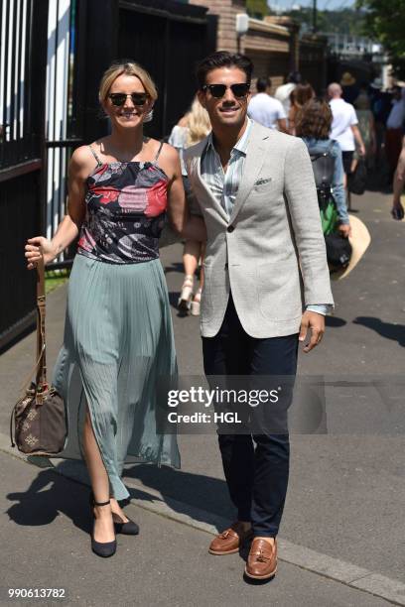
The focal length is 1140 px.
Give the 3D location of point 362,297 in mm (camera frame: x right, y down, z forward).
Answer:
(1452, -58, 10359)

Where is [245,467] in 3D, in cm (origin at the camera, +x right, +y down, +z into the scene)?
(18, 68, 473)

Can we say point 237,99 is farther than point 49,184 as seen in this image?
No

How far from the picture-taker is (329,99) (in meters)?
15.2

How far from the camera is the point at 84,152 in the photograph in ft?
15.3

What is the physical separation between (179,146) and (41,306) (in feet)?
17.7

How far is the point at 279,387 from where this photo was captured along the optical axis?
4.46m

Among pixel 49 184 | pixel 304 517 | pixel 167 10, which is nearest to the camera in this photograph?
pixel 304 517

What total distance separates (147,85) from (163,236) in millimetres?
634

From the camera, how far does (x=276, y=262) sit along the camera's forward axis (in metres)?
4.43

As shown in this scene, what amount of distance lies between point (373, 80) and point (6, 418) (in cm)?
3498

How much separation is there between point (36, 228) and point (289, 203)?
4340 millimetres

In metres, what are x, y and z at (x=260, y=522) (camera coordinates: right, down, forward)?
(0.23, 0.87, 4.52)

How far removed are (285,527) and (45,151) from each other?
4531mm

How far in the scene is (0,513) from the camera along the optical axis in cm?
514

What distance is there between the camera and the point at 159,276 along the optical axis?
4812 millimetres

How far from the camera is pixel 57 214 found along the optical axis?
34.4 ft

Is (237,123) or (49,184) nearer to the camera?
(237,123)

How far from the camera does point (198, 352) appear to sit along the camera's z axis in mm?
8227

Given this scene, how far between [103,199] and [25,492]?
1599 mm

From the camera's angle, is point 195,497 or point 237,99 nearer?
point 237,99

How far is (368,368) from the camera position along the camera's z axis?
7922 mm

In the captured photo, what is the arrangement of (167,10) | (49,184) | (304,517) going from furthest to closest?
(167,10) → (49,184) → (304,517)
